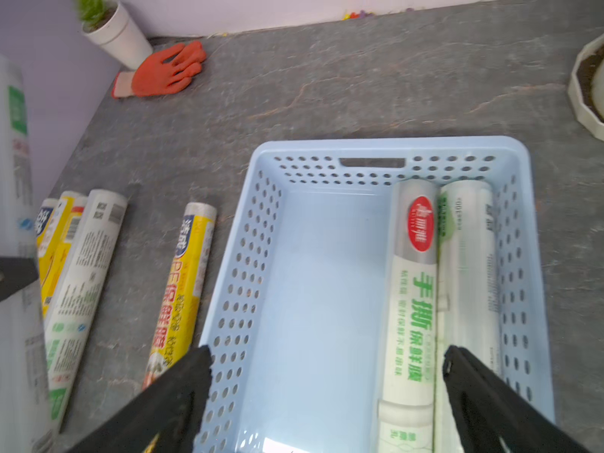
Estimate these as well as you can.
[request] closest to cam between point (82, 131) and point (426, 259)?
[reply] point (426, 259)
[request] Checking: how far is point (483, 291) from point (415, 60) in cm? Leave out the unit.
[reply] 31.6
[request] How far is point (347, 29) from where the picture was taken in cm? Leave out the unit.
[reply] 42.1
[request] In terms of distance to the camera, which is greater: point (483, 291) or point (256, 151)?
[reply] point (256, 151)
